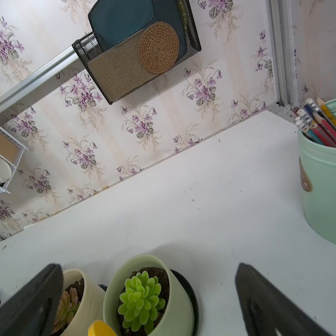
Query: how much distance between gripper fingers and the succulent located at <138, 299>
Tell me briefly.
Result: The straight-line distance between the gripper tips and the succulent located at <138, 299> is 17.5cm.
